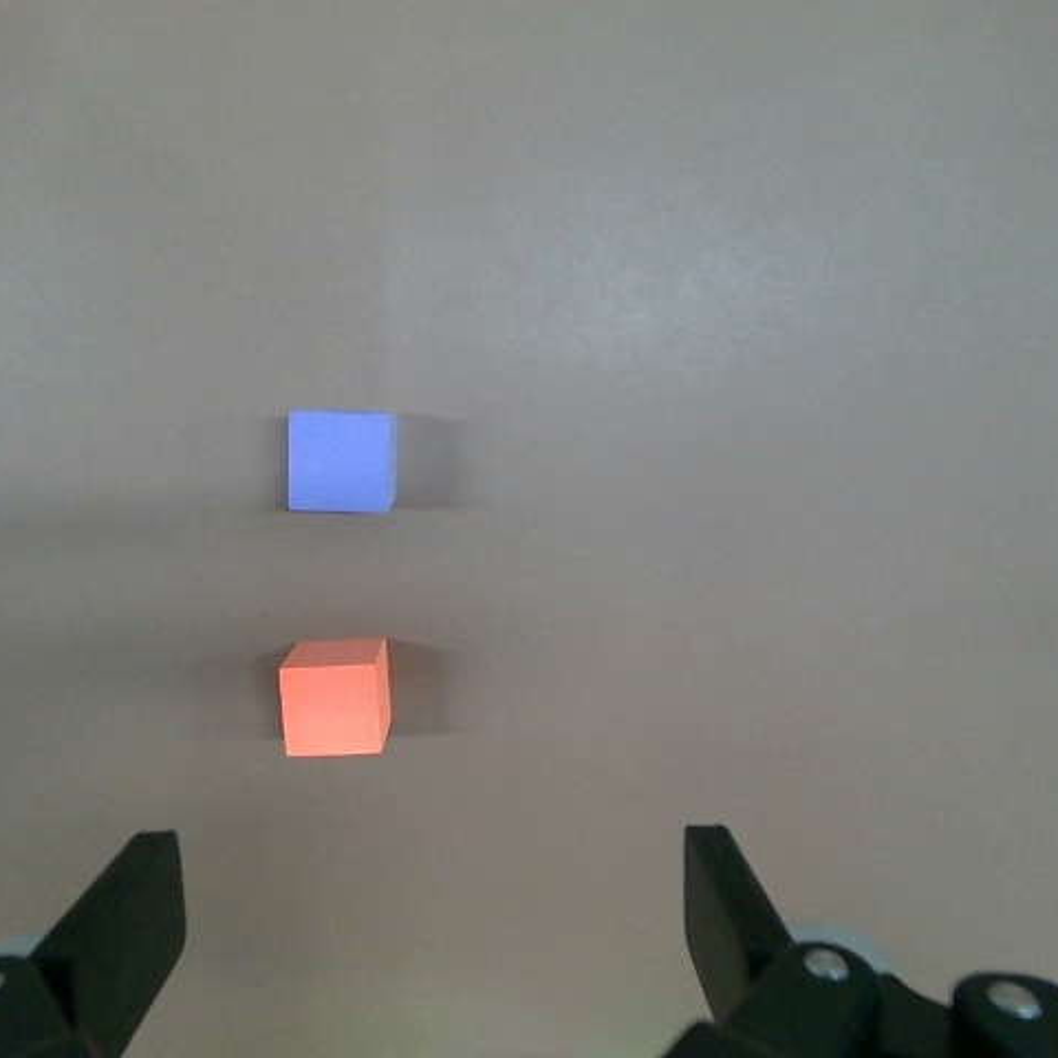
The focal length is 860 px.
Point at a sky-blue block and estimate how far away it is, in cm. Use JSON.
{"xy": [340, 450], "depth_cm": 51.2}
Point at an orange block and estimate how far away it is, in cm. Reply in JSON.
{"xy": [336, 693], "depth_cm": 53.9}
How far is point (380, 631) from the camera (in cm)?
59.6
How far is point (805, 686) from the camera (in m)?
0.603
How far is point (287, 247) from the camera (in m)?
0.549
